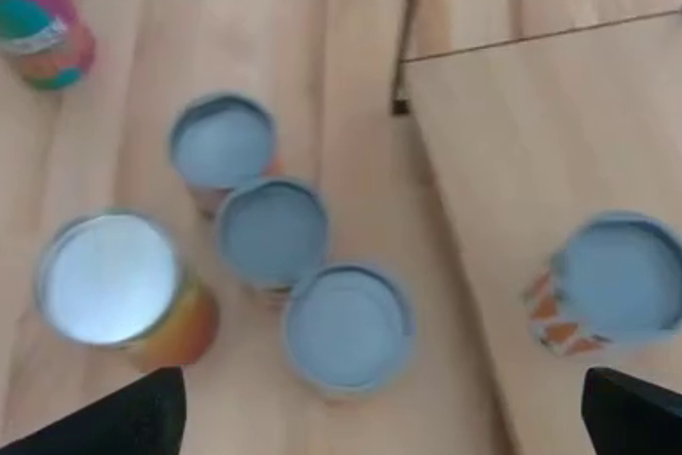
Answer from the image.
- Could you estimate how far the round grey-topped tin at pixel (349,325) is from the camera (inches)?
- 11.0 inches.
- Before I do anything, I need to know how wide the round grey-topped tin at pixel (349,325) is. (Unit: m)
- 0.062 meters.
